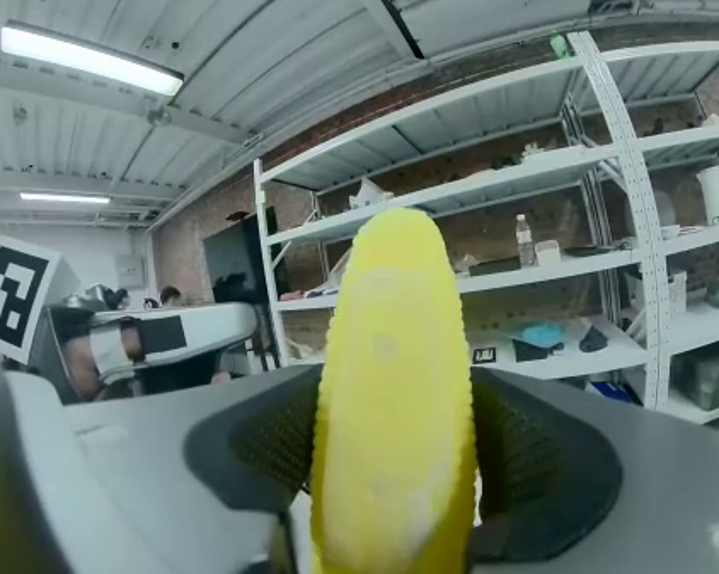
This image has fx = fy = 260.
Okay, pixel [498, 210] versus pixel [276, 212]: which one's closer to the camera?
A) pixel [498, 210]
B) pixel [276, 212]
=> A) pixel [498, 210]
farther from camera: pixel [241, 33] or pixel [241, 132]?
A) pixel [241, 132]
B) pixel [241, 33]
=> A) pixel [241, 132]
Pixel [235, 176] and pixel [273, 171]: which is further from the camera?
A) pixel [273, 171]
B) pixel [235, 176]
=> B) pixel [235, 176]
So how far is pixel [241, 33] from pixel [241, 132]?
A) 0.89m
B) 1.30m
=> B) 1.30m
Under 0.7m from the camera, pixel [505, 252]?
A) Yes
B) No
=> B) No
